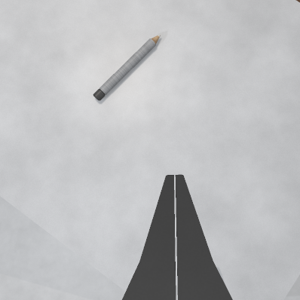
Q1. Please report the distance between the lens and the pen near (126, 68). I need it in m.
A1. Maybe 0.278 meters.

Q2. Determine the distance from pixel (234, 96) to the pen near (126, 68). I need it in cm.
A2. Estimated: 11.2 centimeters.

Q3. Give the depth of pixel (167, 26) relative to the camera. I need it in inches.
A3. The depth is 11.4 inches.

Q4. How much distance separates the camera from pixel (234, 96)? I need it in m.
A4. Estimated at 0.276 meters.

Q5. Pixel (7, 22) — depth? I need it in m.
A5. It's roughly 0.302 meters from the lens.

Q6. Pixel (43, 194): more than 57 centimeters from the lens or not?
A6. no

